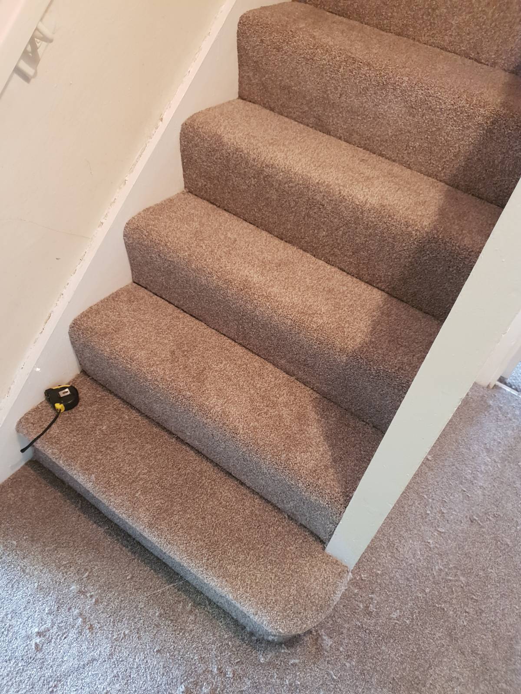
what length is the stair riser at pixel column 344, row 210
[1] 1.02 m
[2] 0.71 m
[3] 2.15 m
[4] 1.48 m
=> 2
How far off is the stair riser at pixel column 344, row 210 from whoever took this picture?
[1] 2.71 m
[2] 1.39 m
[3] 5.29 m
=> 2
